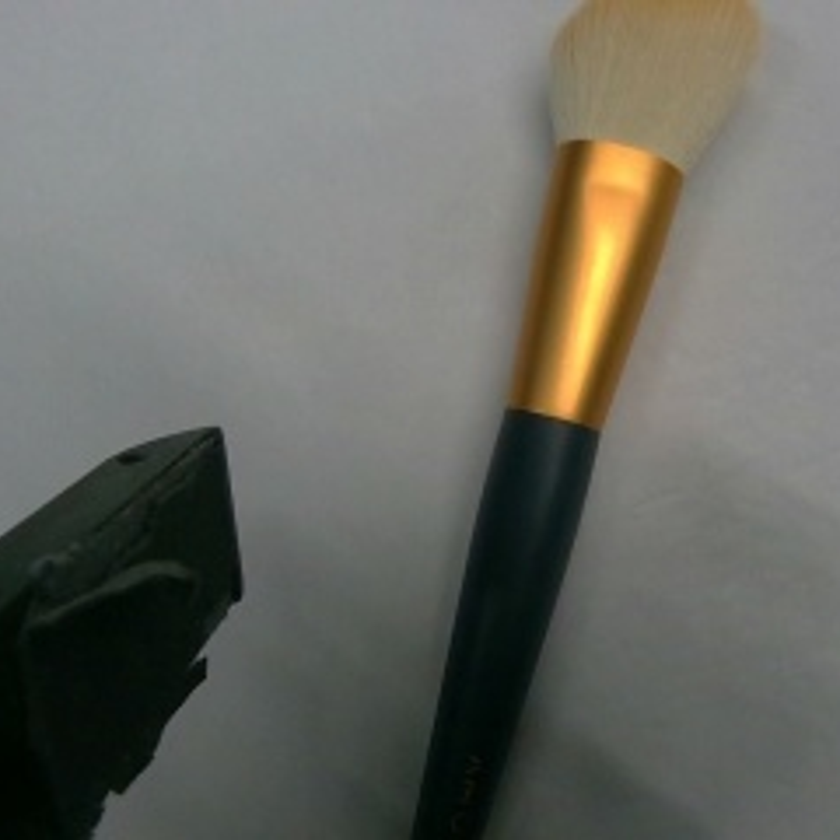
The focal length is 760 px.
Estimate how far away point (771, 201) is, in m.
0.142
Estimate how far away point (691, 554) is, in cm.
13.9
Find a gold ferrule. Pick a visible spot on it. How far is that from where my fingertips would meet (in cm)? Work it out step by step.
Where the fingertips would meet: at (594, 463), depth ≈ 11.2 cm
Gold ferrule: at (614, 183), depth ≈ 12.7 cm
Ahead = object depth - fingertip depth = 12.7 - 11.2 = 1.5 cm
Right of the fingertips ≈ 0.4 cm
Down from the fingertips ≈ -4.6 cm
Straight-line distance = sqrt(ahead^2 + right^2 + down^2) = sqrt(1.5^2 + 0.4^2 + (-4.6)^2) = 4.9 cm
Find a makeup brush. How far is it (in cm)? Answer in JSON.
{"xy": [652, 57], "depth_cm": 13.3}
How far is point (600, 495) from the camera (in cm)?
14.0
